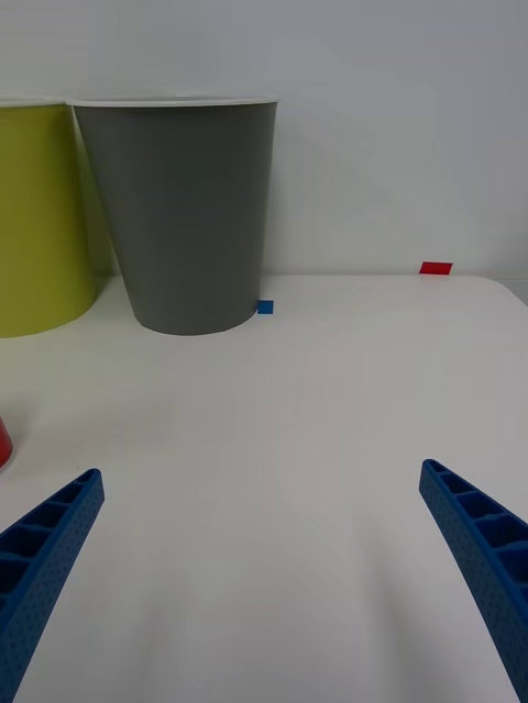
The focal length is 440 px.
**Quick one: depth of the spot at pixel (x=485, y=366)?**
Roughly 43.1 cm from the viewpoint.

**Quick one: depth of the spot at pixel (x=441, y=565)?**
Roughly 25.5 cm from the viewpoint.

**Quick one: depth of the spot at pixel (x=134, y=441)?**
Roughly 34.6 cm from the viewpoint.

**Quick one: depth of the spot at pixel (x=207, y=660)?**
Roughly 21.4 cm from the viewpoint.

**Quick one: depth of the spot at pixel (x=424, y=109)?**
Roughly 50.9 cm from the viewpoint.

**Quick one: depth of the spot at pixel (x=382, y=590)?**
Roughly 24.3 cm from the viewpoint.

